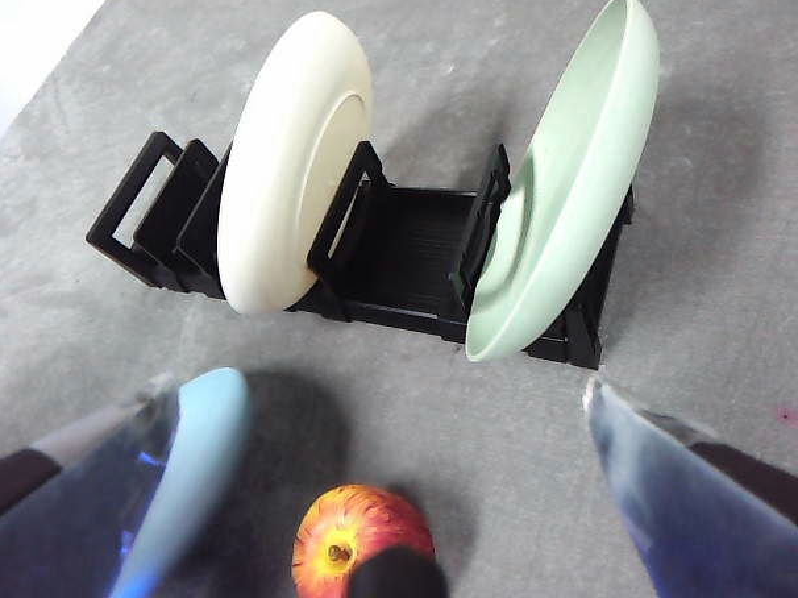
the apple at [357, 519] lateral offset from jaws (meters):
left 0.015
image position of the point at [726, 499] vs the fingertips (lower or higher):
lower
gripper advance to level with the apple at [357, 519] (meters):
0.120
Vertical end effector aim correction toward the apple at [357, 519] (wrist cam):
down
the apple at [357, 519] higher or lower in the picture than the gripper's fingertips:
lower
